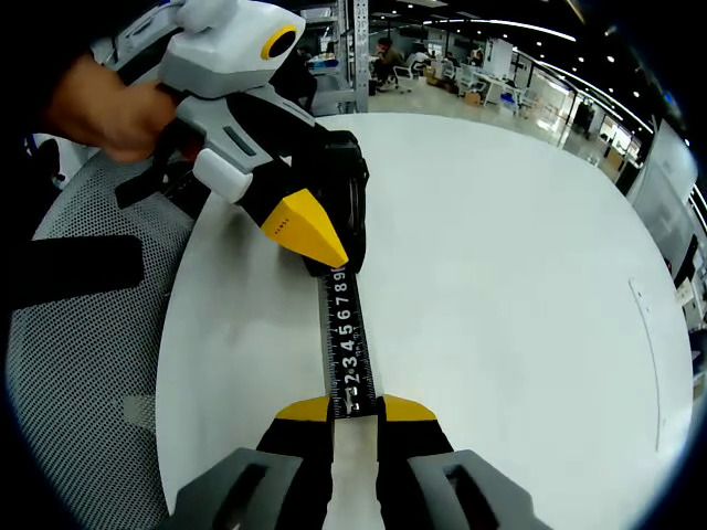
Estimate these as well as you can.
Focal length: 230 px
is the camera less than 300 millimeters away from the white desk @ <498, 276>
Yes

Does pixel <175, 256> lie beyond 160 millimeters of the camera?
Yes

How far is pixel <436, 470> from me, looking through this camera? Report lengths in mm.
Approx. 47 millimeters

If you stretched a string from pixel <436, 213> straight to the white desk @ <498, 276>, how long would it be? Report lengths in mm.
Approx. 81 millimeters

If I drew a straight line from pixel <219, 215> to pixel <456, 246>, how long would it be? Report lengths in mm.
Approx. 232 millimeters

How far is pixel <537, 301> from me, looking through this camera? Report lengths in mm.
Approx. 157 millimeters

